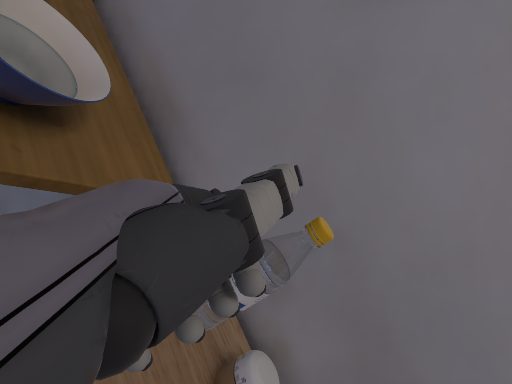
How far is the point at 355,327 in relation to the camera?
1.626 feet

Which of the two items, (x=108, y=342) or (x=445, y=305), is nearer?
(x=108, y=342)

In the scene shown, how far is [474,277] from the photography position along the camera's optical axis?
440 mm

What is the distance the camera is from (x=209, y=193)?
16.3 cm

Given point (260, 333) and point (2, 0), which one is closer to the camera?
point (2, 0)

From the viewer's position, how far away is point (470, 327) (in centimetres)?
43.5

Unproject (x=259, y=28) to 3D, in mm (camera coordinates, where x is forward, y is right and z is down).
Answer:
(638, 6, -286)

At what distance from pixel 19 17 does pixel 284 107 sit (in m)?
0.38

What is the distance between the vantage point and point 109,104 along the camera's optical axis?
63.4cm

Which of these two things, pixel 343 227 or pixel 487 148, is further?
pixel 343 227

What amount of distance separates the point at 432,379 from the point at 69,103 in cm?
54.4

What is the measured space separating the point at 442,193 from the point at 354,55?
24.0 centimetres

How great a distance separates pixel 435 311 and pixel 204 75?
1.761 feet

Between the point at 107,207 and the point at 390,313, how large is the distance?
1.546 feet

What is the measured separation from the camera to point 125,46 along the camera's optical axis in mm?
800

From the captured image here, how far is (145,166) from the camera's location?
0.61 meters

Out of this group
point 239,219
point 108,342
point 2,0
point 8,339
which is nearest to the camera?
point 8,339

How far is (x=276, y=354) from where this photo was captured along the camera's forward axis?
1.781 ft

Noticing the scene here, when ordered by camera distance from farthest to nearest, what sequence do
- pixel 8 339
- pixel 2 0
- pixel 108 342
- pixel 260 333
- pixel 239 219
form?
pixel 260 333 → pixel 2 0 → pixel 239 219 → pixel 108 342 → pixel 8 339

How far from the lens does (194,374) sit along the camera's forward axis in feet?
1.41

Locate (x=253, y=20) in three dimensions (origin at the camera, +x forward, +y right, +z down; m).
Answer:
(0.646, -0.004, -0.304)

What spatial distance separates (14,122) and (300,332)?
46.4 centimetres

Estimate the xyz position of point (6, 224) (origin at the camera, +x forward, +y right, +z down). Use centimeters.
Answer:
(6.1, -4.2, 0.5)
